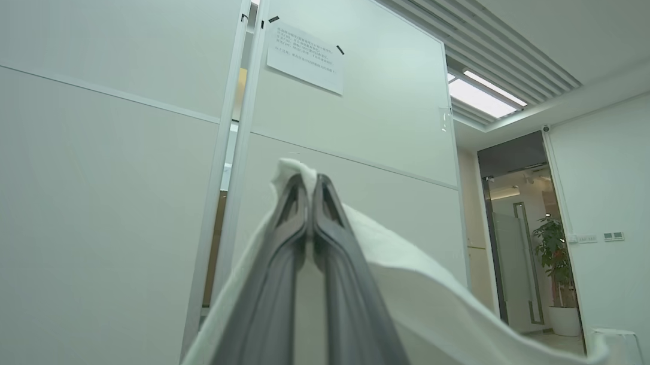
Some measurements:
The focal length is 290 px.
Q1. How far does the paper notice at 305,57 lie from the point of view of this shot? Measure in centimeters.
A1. 103.1 cm.

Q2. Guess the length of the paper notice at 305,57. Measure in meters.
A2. 0.311 m.

